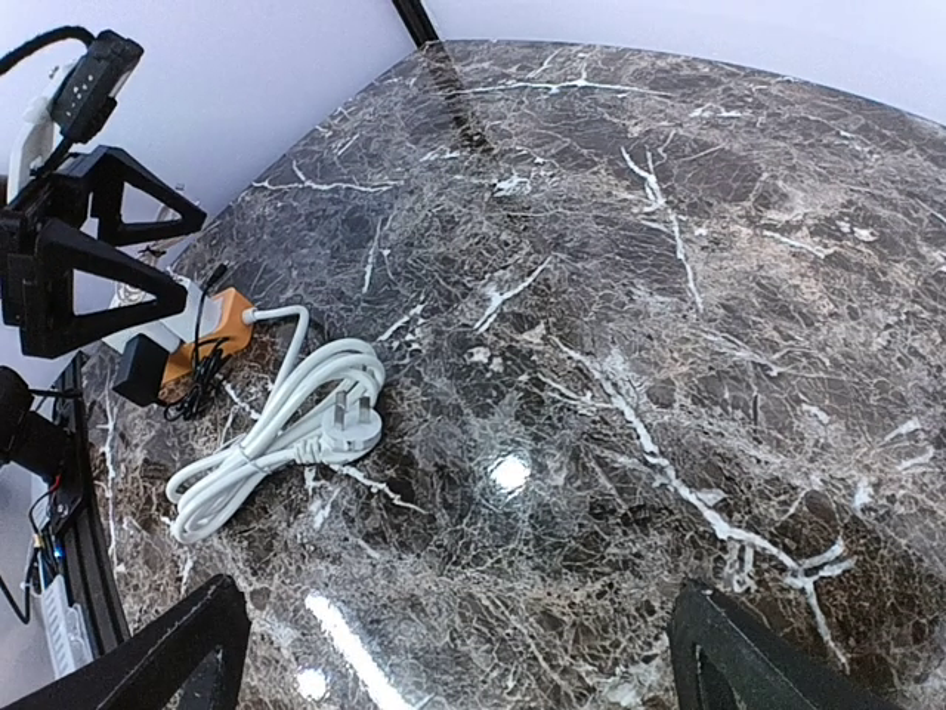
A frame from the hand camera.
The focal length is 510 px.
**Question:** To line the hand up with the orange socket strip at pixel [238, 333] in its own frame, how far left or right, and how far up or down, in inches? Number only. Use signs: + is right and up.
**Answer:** -7.4, -2.7

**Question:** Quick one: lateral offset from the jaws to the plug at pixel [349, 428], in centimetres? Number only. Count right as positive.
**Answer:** -6.3

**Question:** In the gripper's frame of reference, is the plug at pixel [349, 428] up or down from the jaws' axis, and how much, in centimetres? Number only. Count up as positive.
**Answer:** -7.0

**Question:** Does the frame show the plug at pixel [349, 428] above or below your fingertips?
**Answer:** above

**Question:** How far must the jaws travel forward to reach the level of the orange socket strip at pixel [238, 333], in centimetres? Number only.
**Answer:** 30.6

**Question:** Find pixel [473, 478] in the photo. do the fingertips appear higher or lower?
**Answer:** lower

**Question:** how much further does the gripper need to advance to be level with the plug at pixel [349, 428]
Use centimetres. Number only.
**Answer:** 17.3

